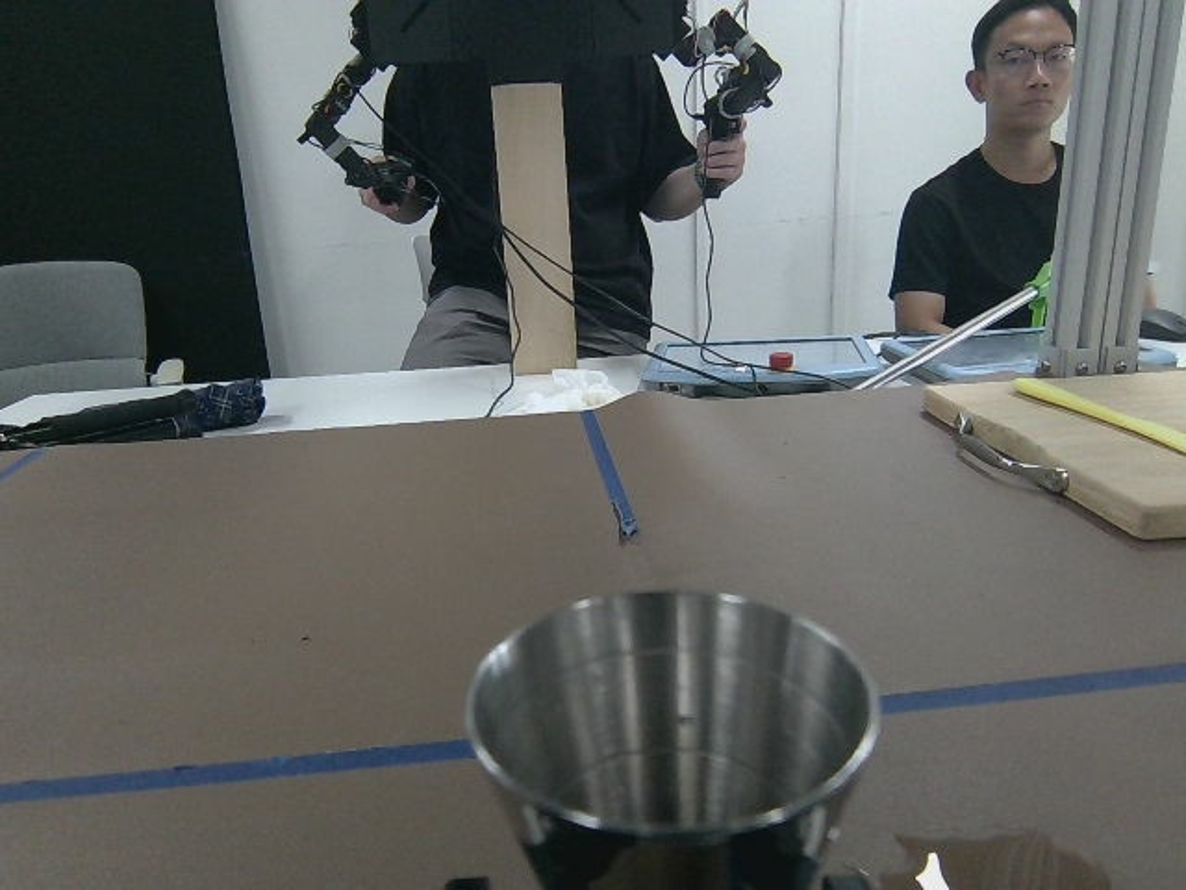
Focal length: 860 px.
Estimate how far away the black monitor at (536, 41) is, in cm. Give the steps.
Real size ~ 40.2 cm
Edge pixels: (369, 41), (677, 41)
Size in the image = 677 - 369 = 308 px
Distance from the camera = focal length * real size / size in the image = 860 * 40.2 / 308 = 112.2 cm
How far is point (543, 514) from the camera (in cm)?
47.0
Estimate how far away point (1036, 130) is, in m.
1.63
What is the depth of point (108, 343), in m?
2.17
